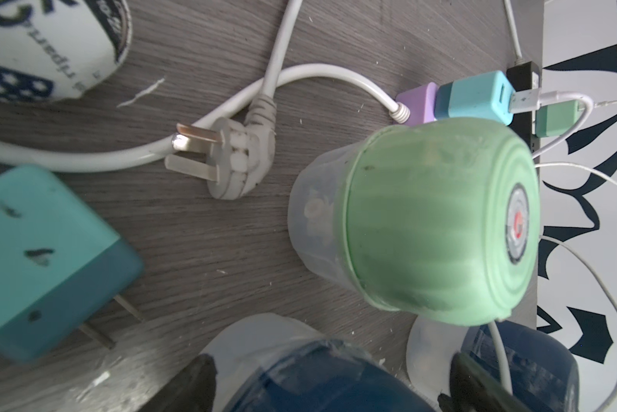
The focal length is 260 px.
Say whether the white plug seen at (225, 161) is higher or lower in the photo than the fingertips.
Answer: higher
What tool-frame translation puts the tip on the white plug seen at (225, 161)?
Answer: left: 42 mm, up: 61 mm and forward: 46 mm
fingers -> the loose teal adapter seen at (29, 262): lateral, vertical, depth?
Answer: left: 86 mm, up: 45 mm and forward: 0 mm
